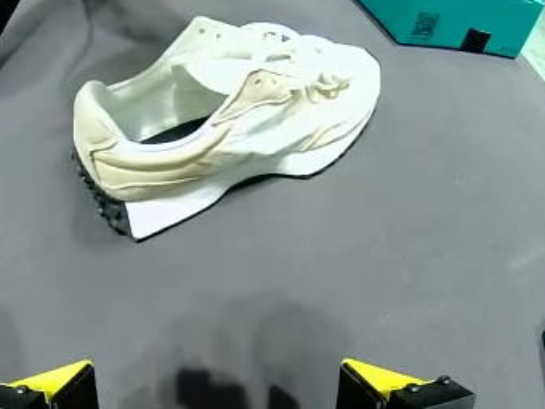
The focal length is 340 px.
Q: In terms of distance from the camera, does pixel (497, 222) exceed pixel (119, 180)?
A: yes
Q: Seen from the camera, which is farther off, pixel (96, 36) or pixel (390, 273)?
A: pixel (96, 36)
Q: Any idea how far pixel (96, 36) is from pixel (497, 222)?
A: 0.553 meters
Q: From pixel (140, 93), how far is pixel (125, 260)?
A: 0.133 meters
